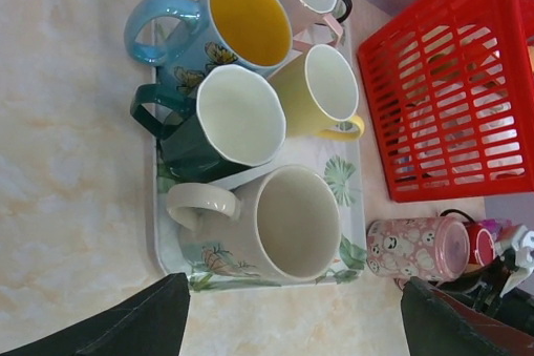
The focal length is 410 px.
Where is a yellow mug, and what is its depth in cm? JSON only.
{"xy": [318, 110], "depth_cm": 40.6}
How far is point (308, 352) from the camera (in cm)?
50.3
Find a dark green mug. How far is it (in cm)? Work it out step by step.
Pixel: (234, 133)
Edges: (157, 138), (280, 108)
Size in the image = √((280 - 157)² + (138 - 108)²) = 127 px
Physical size ≈ 11.3 cm
Depth = focal length × physical size / size in the image = 410 × 11.3 / 127 = 36.5 cm
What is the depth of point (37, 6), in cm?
34.5
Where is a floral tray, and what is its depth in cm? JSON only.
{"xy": [334, 160], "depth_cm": 57.1}
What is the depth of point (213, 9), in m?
0.35
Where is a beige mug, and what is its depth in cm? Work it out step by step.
Pixel: (271, 229)
Edges: (179, 244), (338, 216)
Size in the image = √((338 - 179)² + (244 - 216)²) = 161 px
Physical size ≈ 15.4 cm
Depth = focal length × physical size / size in the image = 410 × 15.4 / 161 = 39.2 cm
